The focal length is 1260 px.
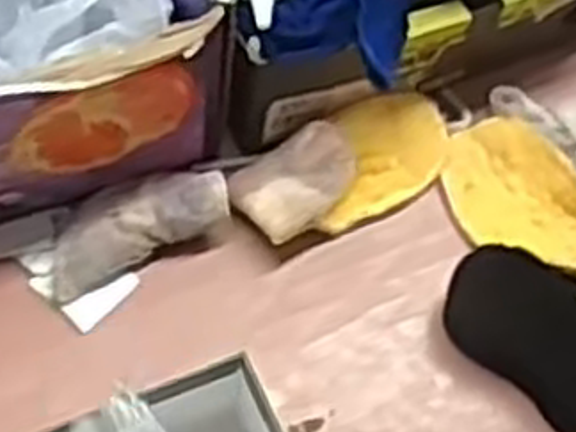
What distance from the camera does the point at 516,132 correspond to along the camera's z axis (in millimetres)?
758

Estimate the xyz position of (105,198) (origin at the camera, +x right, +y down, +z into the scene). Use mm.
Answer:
(-104, -10, 717)

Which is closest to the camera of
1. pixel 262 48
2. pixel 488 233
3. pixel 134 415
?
pixel 134 415

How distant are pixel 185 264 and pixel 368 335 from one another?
0.112 m

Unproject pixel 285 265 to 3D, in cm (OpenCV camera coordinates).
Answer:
(-0.2, 2.9, 73.7)

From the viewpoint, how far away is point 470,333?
0.704 meters

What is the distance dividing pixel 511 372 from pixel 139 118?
24.7 cm

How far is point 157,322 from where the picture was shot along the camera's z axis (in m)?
0.699

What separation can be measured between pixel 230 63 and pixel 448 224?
0.554 ft

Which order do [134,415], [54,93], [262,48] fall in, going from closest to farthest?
1. [134,415]
2. [54,93]
3. [262,48]

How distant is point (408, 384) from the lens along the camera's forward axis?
2.289ft

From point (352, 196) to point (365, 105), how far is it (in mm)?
56

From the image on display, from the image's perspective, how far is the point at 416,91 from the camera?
748mm

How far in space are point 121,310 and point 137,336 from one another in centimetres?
2.0

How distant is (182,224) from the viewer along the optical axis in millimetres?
702

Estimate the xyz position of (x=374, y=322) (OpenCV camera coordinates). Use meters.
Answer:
(0.048, 0.060, 0.711)

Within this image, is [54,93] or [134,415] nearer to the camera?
[134,415]

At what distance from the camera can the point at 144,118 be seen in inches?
26.66

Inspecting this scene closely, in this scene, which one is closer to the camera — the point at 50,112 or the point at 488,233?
the point at 50,112

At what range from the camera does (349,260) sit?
74.2 centimetres

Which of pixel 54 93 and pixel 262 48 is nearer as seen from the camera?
pixel 54 93

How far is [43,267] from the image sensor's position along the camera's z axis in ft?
2.332

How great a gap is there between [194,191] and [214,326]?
7.6 centimetres
